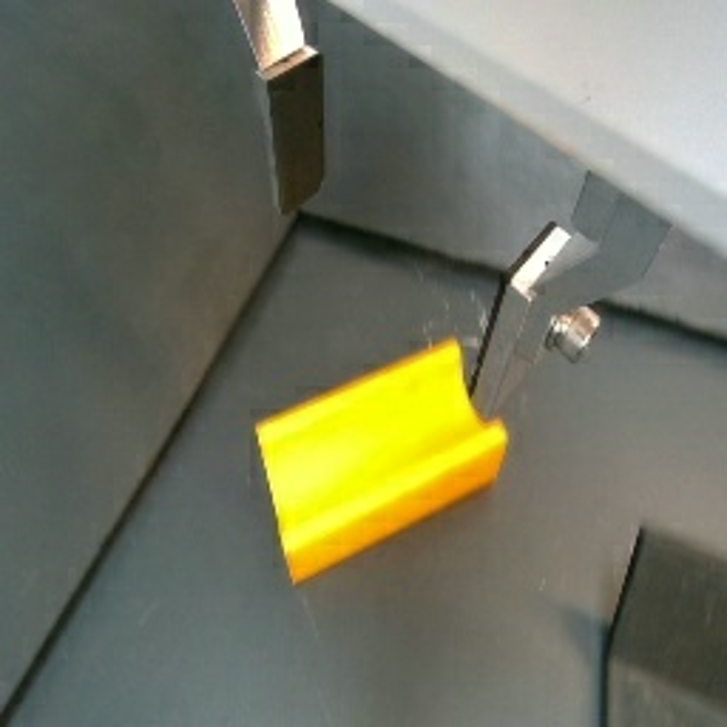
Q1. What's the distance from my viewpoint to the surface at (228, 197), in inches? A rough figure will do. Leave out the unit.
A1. 10

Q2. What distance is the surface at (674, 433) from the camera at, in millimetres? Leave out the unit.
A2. 222

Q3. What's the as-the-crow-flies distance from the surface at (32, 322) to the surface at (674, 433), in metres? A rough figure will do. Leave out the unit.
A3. 0.30

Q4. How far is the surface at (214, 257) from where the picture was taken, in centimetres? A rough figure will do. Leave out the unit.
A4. 25

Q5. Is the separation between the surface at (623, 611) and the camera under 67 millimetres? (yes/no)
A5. no

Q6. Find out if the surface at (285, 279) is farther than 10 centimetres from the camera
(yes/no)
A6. yes

